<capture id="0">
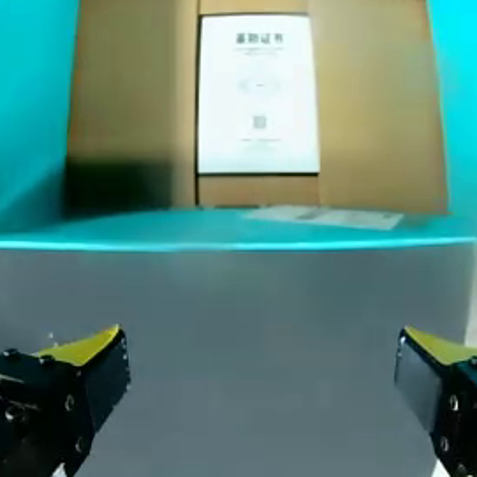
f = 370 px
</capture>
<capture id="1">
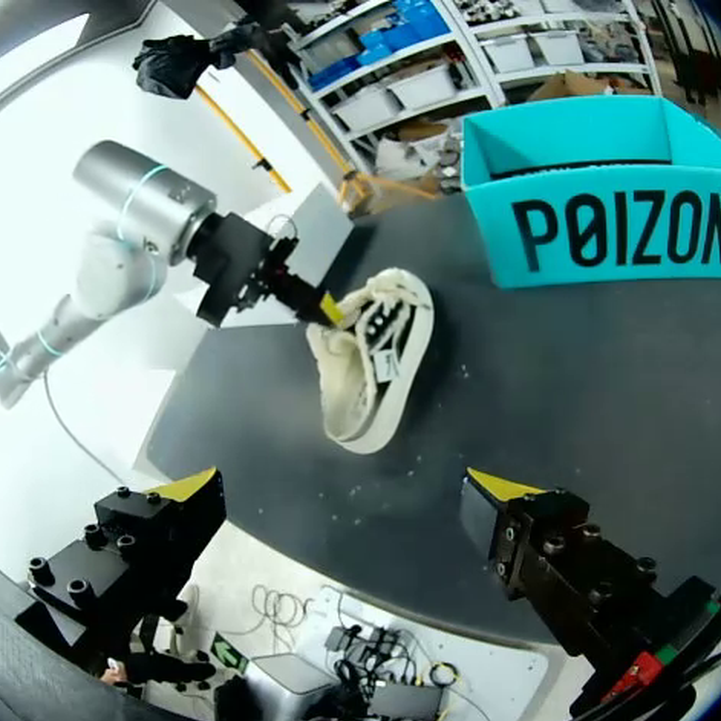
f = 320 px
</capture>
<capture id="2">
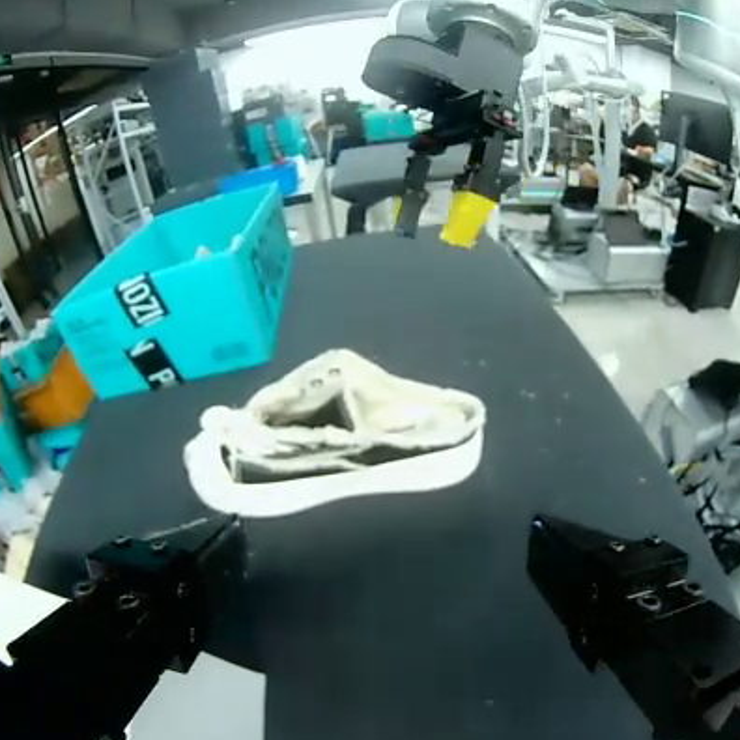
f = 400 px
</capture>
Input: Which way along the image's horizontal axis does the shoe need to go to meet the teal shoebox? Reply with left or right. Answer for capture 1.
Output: Right.
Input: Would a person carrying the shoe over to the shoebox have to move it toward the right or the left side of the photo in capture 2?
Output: Left.
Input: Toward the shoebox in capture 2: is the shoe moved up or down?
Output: Up.
